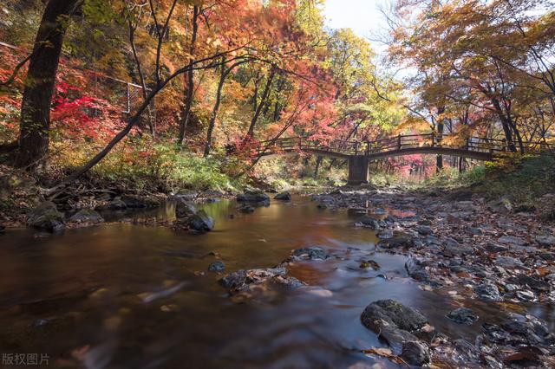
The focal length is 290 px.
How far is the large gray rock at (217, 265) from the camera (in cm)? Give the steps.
Opposite edges: (208, 267), (225, 267)
True size: about 21.6 cm
Size in pixels = 225 - 208 = 17 px
Distance from the camera = focal length * true size / size in pixels = 290 * 21.6 / 17 = 368.5 cm
